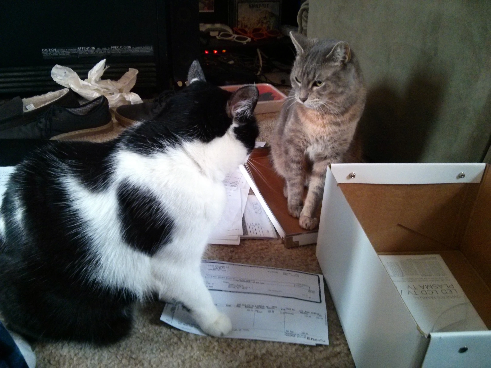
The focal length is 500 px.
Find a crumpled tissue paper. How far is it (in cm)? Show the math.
Location: (99, 85)
Edge pixels: (51, 73), (139, 96)
Size in the image = √((139 - 51)² + (96 - 73)²) = 91 px
Actual size ≈ 26.1 cm
Distance = focal length × actual size / size in the image = 500 × 26.1 / 91 = 143.4 cm
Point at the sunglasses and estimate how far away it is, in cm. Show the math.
Location: (233, 37)
Edge pixels: (217, 35), (250, 39)
Size in the image = √((250 - 217)² + (39 - 35)²) = 33 px
Actual size ≈ 11.5 cm
Distance = focal length × actual size / size in the image = 500 × 11.5 / 33 = 174.2 cm
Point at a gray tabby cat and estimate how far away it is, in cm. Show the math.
Location: (318, 121)
Edge pixels: (300, 225), (333, 40)
Size in the image = √((333 - 300)² + (225 - 40)²) = 188 px
Actual size ≈ 37.8 cm
Distance = focal length × actual size / size in the image = 500 × 37.8 / 188 = 100.5 cm
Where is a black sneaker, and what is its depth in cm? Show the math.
Location: (141, 110)
Edge pixels: (117, 119), (173, 93)
Size in the image = √((173 - 117)² + (119 - 93)²) = 62 px
Actual size ≈ 16.9 cm
Distance = focal length × actual size / size in the image = 500 × 16.9 / 62 = 136.3 cm
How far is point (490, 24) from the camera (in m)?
0.86
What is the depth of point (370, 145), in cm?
121.0
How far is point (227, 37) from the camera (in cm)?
174.7
